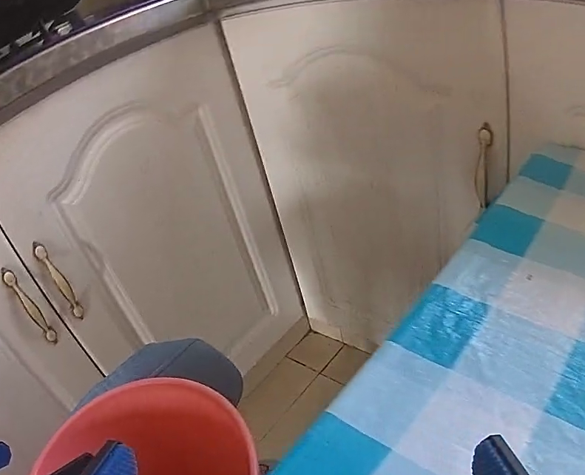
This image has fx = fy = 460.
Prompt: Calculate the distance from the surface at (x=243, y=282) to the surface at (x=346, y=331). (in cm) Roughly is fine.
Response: Around 25 centimetres.

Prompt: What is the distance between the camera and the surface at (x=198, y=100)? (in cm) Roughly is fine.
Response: Around 65 centimetres.

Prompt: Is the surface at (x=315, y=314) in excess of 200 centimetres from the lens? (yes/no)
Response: No.

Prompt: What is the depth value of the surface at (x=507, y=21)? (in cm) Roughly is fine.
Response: Around 38 centimetres.

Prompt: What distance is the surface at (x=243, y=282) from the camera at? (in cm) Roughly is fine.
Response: Around 81 centimetres.

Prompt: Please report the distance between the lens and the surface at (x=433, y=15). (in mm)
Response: Around 431 millimetres.

